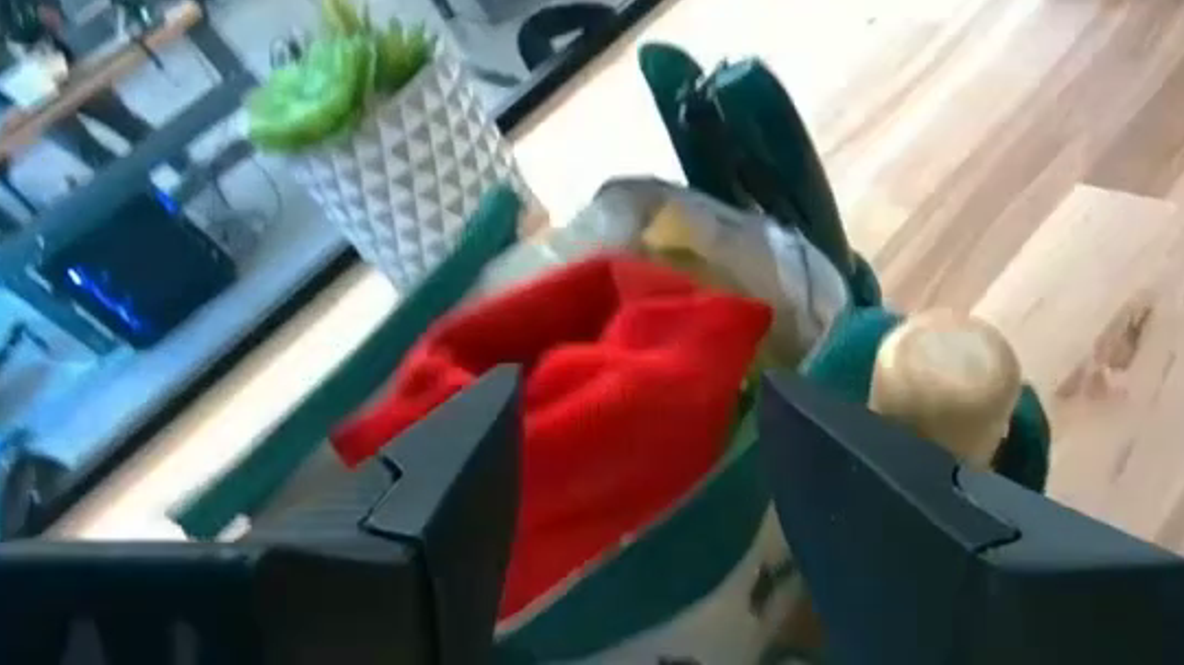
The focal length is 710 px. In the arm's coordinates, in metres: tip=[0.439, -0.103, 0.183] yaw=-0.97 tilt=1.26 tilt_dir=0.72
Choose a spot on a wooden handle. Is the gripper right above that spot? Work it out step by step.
Wooden handle: at (948, 377)
Spot straight below the gripper: (695, 524)
Offset right in the image: about 0.044 m
Offset up in the image: about -0.003 m
Image right, in the arm's axes = (cos(yaw), sin(yaw)) = (cos(-0.97), sin(-0.97)) = (0.565, -0.825)
Image up, in the arm's axes = (-sin(yaw), cos(yaw)) = (0.825, 0.565)
Move = offset right * image right + offset up * image up = 0.044 * (0.565, -0.825) + (-0.003) * (0.825, 0.565) = (0.022, -0.038) m
Target = tip + move = (0.439, -0.103) + (0.022, -0.038) = (0.461, -0.141) m
Length of the move = sqrt(0.022^2 + (-0.038)^2) = 0.044 m
Lined up (within 0.02 m)? 0.044 >= 0.02, so no
